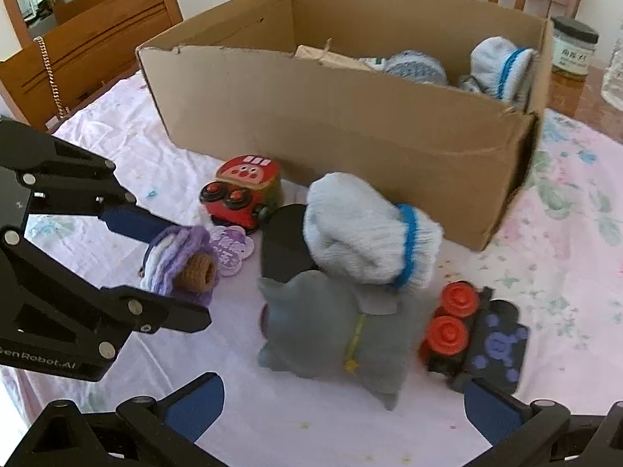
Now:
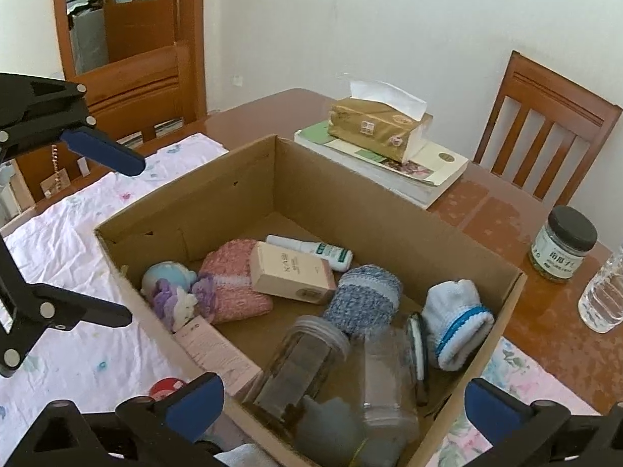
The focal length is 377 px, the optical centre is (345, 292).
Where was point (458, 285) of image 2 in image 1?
[496, 38]
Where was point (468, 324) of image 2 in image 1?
[518, 59]
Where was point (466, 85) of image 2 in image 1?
out of view
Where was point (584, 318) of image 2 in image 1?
[612, 103]
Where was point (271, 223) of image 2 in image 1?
hidden
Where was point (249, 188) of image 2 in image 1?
[273, 26]
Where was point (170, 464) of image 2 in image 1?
on the gripper
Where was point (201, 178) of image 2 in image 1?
[231, 10]
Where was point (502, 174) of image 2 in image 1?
hidden
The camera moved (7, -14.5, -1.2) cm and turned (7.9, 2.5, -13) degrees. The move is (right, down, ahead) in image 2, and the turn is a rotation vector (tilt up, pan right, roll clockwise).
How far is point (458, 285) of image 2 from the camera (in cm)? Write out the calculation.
In image 1: (496, 38)
Lens distortion: too large to triangulate
Depth by eye ≈ 30.1 cm
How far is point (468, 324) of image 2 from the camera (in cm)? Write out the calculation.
In image 1: (518, 59)
Lens distortion: too large to triangulate
Depth by eye ≈ 28.1 cm
